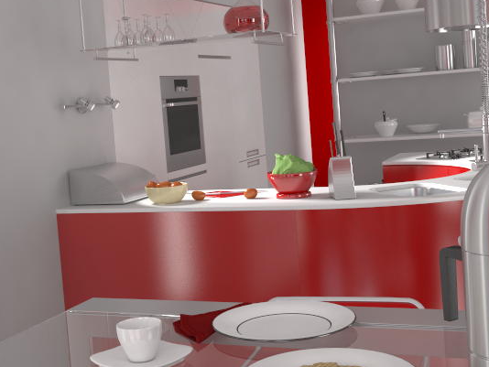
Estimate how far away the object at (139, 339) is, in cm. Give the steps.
Opposite edges: (139, 317), (139, 362)
Physical span ~ 6.2 cm
Span in pixels = 362 - 317 = 45 px
Focal length ~ 810 px
Depth = focal length * physical span / span in pixels = 810 * 6.2 / 45 = 111.6 cm
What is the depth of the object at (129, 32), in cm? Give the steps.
Opposite edges: (128, 17), (130, 45)
Physical span ~ 13.7 cm
Span in pixels = sqrt((130 - 128)**2 + (45 - 17)**2) = 28 px
Depth = focal length * physical span / span in pixels = 810 * 13.7 / 28 = 396.3 cm
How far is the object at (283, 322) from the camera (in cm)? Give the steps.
Opposite edges: (212, 323), (355, 314)
Physical span ~ 21.5 cm
Span in pixels = sqrt((355 - 212)**2 + (323 - 314)**2) = 143 px
Depth = focal length * physical span / span in pixels = 810 * 21.5 / 143 = 121.8 cm
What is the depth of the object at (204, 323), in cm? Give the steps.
Opposite edges: (180, 315), (232, 308)
Physical span ~ 8.4 cm
Span in pixels = sqrt((232 - 180)**2 + (315 - 308)**2) = 52 px
Depth = focal length * physical span / span in pixels = 810 * 8.4 / 52 = 130.8 cm
